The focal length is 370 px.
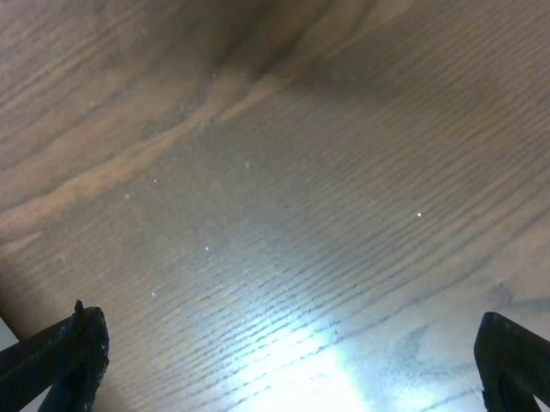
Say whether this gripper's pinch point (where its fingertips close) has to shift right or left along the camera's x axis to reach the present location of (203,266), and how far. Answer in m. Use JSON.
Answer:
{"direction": "left", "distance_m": 0.051}

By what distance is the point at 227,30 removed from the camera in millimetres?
229

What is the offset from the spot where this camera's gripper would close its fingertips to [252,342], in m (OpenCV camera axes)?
(-0.019, 0.058, 0.156)

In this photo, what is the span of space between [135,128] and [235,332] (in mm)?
148

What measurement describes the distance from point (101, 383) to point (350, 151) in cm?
23.2

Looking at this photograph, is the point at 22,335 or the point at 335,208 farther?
the point at 22,335

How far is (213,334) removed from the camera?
0.252 meters

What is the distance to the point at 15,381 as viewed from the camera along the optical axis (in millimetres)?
67

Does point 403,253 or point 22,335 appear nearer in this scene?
point 403,253

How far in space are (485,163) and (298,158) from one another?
11.8 centimetres

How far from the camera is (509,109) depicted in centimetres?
22.3

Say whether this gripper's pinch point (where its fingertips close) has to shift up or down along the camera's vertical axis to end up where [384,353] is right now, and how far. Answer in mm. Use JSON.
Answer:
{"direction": "down", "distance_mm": 64}

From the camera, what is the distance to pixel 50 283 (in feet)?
0.837

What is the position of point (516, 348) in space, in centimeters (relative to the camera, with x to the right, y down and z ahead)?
(5.2, 3.1, 7.7)

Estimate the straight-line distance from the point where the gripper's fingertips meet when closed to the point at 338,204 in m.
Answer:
0.151

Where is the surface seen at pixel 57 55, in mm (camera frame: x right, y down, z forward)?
(-136, -95, 238)

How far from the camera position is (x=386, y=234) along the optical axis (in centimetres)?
23.7

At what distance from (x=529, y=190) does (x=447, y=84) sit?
0.086 meters

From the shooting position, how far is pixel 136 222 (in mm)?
247

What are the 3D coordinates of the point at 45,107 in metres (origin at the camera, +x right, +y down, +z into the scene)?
(-0.146, -0.063, 0.242)

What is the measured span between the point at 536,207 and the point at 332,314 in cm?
14.8

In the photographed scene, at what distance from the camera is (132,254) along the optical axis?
24.9 cm

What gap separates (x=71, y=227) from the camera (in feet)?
0.820

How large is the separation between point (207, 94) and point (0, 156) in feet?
0.466

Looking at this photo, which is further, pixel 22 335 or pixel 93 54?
pixel 22 335
